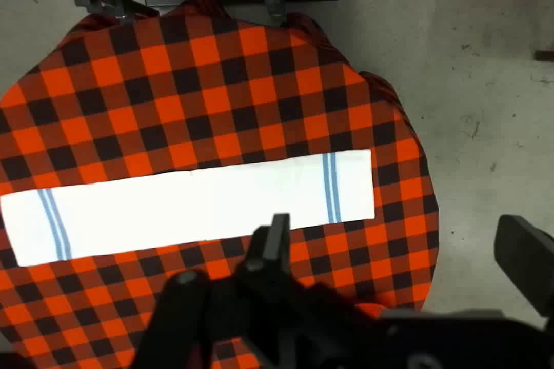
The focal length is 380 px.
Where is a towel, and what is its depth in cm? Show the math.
Pixel: (70, 222)
Edge pixels: (184, 171), (194, 241)
Apparent size = sqrt((194 - 184)^2 + (241 - 171)^2) = 71 px
True size: about 13.8 cm
Distance = focal length * true size / apparent size = 380 * 13.8 / 71 = 73.9 cm
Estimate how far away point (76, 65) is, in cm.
59.9
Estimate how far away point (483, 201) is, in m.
1.556
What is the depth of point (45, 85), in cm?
60.5
